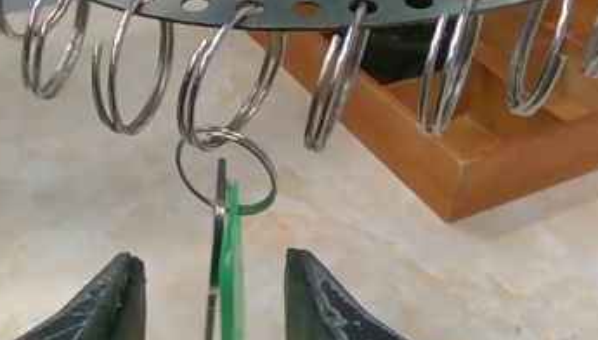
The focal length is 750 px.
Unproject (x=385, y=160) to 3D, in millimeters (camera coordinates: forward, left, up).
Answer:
(515, -57, 7)

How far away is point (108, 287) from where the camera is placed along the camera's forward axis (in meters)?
0.118

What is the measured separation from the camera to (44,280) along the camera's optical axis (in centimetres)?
41.6

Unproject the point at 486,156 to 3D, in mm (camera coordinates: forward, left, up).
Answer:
(456, -110, 8)

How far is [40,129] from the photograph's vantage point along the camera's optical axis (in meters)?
0.529

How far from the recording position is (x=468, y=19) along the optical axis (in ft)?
0.353

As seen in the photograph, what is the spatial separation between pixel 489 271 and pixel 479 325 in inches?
1.69

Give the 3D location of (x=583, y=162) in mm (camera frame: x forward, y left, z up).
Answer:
(516, -188, 5)

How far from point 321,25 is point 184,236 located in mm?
360

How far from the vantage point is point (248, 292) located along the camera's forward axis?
1.374ft

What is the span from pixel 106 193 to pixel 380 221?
17.5 centimetres

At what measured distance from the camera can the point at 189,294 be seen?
1.367 feet

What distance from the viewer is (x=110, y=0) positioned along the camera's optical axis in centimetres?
10.9

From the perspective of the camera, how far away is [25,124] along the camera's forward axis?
533 millimetres

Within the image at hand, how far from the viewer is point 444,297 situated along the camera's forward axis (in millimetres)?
427
